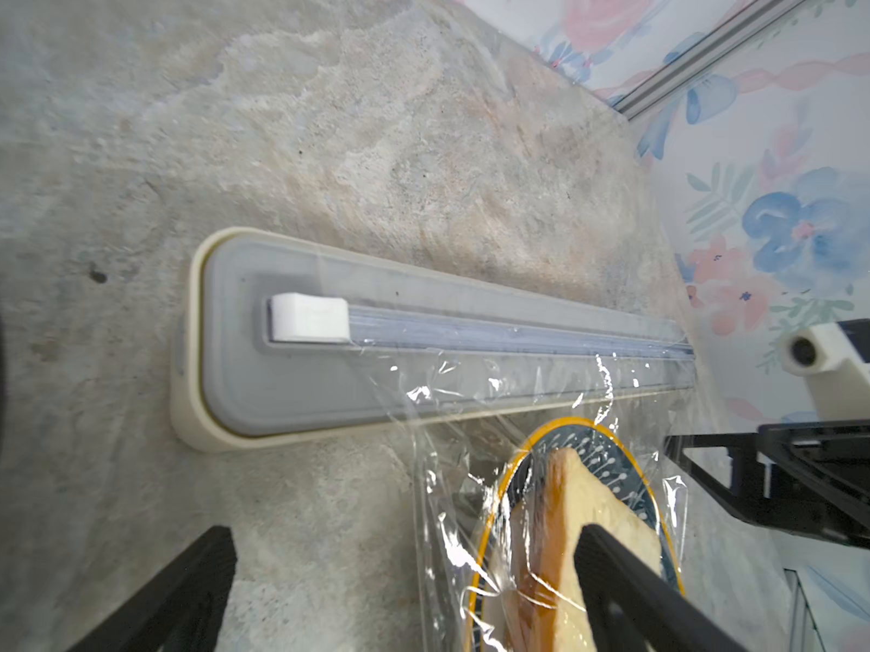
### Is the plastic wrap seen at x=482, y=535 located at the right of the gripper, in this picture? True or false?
true

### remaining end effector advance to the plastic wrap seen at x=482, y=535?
About 4.2 centimeters.

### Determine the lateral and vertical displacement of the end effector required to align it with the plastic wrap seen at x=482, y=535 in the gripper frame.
3.2 centimeters to the right, then 5.8 centimeters down.

